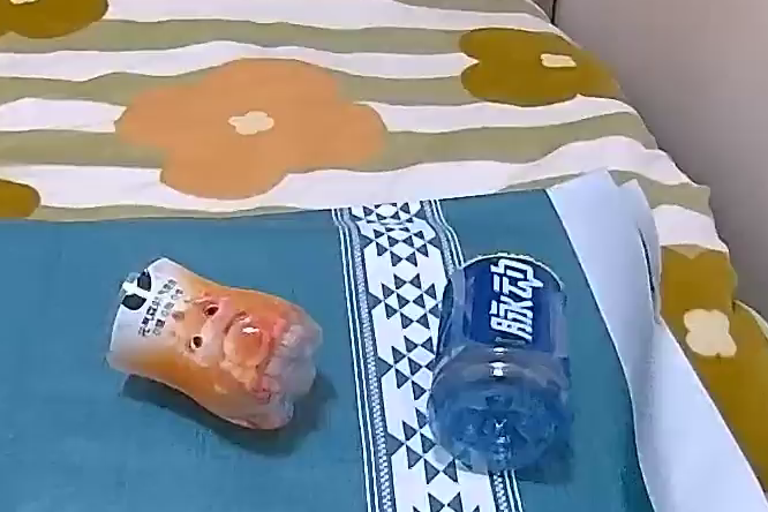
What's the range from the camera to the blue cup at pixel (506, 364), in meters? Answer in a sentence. Along the camera's viewing axis, the blue cup at pixel (506, 364) is 0.355 m out.
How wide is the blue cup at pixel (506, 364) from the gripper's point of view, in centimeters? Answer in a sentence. Side to side, the width of the blue cup at pixel (506, 364) is about 5.8 cm.
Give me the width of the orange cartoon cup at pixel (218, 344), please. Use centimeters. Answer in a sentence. The span of the orange cartoon cup at pixel (218, 344) from edge to edge is 5.4 cm.
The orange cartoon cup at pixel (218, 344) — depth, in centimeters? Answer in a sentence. The orange cartoon cup at pixel (218, 344) has a depth from the camera of 37.0 cm.
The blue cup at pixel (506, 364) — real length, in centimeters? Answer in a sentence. The longest side of the blue cup at pixel (506, 364) is approximately 10.5 cm.
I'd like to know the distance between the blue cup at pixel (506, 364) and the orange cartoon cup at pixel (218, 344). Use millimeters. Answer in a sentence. Measured point to point, the blue cup at pixel (506, 364) and the orange cartoon cup at pixel (218, 344) are 123 mm apart.
